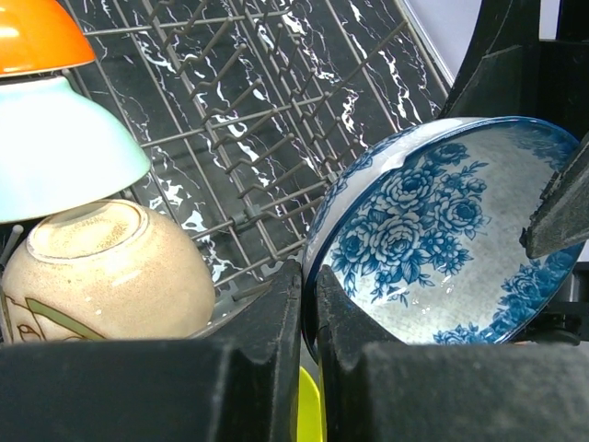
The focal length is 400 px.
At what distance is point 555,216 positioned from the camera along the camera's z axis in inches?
4.79

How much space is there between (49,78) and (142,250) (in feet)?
0.398

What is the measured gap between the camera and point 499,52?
0.567 feet

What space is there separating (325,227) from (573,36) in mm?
156

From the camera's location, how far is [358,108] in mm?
526

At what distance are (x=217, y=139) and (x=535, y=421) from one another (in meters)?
0.408

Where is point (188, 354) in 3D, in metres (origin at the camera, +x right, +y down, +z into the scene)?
(-0.010, 0.013, 0.039)

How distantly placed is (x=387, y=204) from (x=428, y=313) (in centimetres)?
5.5

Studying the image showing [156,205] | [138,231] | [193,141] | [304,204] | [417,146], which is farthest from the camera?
[304,204]

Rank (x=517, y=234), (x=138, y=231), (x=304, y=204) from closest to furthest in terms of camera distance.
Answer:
(x=517, y=234)
(x=138, y=231)
(x=304, y=204)

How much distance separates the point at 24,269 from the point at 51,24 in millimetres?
158

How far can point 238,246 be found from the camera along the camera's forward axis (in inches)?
15.40

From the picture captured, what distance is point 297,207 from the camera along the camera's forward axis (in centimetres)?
43.1

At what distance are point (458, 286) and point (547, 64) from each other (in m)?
0.114

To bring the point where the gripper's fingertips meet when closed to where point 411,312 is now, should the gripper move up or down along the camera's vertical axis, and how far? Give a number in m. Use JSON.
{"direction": "down", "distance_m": 0.020}

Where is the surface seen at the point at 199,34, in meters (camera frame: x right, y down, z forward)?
(-0.104, -0.205, 0.442)

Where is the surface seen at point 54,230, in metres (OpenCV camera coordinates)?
(-0.128, 0.005, 0.218)

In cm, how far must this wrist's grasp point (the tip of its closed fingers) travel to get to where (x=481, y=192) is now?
7.5

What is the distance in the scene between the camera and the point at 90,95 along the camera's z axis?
0.368 metres

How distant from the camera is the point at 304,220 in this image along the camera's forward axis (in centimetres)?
43.5

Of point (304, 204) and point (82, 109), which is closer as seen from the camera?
point (82, 109)

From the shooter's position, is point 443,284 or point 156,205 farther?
point 156,205

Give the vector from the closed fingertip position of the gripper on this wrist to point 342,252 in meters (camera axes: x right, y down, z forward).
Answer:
(0.013, -0.007, 0.002)

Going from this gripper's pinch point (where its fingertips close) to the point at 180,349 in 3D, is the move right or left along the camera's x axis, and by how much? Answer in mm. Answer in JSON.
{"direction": "left", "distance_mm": 17}

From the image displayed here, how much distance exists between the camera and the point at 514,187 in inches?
5.84

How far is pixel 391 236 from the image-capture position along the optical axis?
0.519 ft
